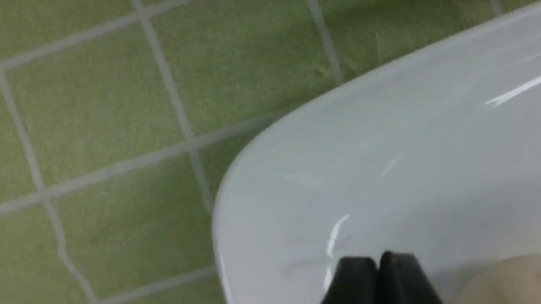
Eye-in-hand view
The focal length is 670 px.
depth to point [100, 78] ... 0.216 m
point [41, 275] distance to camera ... 0.232 m
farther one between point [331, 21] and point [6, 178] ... point [6, 178]
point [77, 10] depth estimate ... 0.213 m
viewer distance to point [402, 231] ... 0.197 m
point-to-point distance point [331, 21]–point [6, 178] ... 0.116 m
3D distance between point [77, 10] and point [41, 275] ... 0.087 m
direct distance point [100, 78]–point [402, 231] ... 0.104 m
